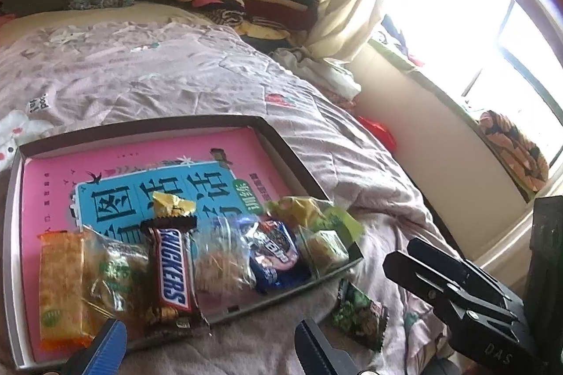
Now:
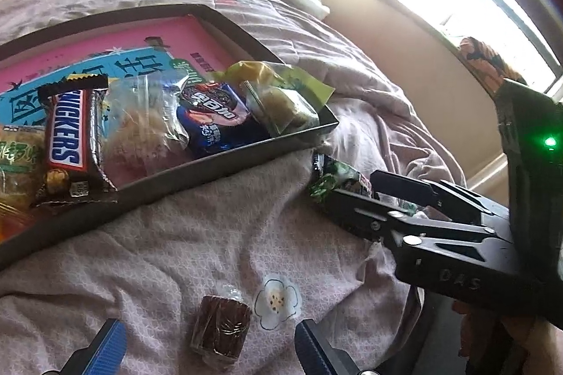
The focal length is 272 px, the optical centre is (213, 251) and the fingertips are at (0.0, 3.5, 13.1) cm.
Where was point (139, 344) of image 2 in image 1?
out of view
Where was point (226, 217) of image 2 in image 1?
[272, 335]
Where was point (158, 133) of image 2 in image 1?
[235, 278]
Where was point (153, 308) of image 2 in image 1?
out of view
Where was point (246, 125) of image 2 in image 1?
[295, 268]
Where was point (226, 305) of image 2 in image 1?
out of view
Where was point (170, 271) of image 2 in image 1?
[232, 374]
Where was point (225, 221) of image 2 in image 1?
[270, 338]
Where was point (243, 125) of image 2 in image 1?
[293, 267]
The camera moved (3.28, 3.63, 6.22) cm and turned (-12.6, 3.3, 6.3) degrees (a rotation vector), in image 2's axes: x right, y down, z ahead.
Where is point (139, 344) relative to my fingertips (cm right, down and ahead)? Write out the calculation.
Match in image 1: out of view, so can't triangulate
Depth by eye ≈ 12.7 cm
Right of the camera ≈ -3.7 cm
Down from the camera ≈ 4.7 cm
Offset = (right, down, depth) - fingertips = (-3.7, 4.7, 12.7) - (0.0, 3.5, 13.1) = (-3.7, 1.2, -0.4) cm
Is that point where the fingertips would close? maybe
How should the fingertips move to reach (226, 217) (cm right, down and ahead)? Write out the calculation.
Match in image 1: (272, 335)
Lens distortion: too large to triangulate
Depth by eye ≈ 16.2 cm
Right of the camera = (x - centre x) × depth / focal length = (226 - 213) × 16.2 / 272 = 0.8 cm
Down from the camera = (y - centre y) × depth / focal length = (217 - 251) × 16.2 / 272 = -2.0 cm
Offset = (right, down, depth) - fingertips = (0.8, -2.0, 16.2) - (0.0, 3.5, 13.1) = (0.8, -5.5, 3.1) cm
Is that point where the fingertips would close? no
